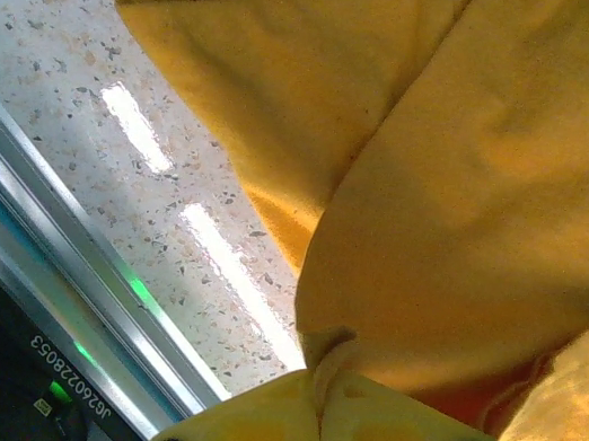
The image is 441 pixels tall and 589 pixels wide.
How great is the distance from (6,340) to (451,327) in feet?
0.522

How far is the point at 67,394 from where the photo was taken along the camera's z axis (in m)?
0.171

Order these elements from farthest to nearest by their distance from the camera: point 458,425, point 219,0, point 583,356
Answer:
point 583,356
point 219,0
point 458,425

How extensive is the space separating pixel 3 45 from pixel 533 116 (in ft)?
0.525

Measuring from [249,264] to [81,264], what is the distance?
6.5 centimetres

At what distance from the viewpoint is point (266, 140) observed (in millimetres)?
129

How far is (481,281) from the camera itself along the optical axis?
14.0 cm

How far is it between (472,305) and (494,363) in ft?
0.068

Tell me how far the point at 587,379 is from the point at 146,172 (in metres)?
0.167

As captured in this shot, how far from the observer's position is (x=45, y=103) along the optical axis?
0.141 metres

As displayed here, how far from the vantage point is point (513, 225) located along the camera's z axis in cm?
13.8

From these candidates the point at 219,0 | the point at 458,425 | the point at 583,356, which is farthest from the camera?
the point at 583,356

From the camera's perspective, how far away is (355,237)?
13.3 cm

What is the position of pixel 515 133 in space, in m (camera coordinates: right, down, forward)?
(0.067, -0.026, 0.131)

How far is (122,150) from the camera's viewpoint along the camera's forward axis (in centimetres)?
14.6

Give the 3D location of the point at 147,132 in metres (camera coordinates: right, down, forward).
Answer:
(-0.047, -0.028, 0.144)

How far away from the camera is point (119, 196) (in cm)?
15.2

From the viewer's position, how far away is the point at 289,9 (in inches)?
4.82

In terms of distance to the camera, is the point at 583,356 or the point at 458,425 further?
the point at 583,356

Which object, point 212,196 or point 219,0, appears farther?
point 212,196

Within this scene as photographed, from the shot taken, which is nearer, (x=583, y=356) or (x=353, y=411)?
(x=353, y=411)

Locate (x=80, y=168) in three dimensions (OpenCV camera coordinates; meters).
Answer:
(-0.071, -0.017, 0.148)

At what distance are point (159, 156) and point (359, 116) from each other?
0.216 ft
